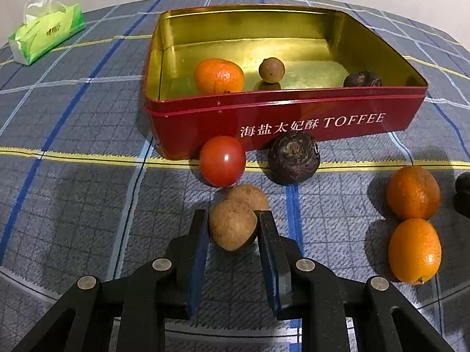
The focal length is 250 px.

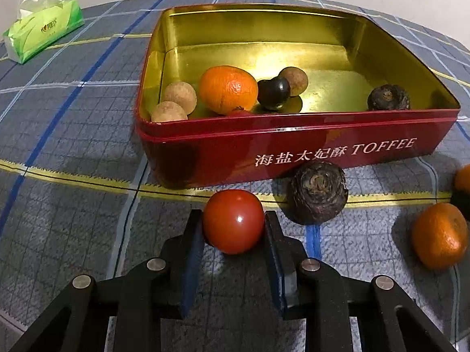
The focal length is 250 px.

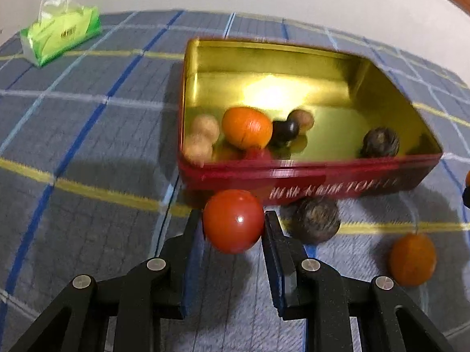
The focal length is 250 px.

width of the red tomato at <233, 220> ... 27 mm
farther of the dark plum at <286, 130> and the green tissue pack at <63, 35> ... The green tissue pack
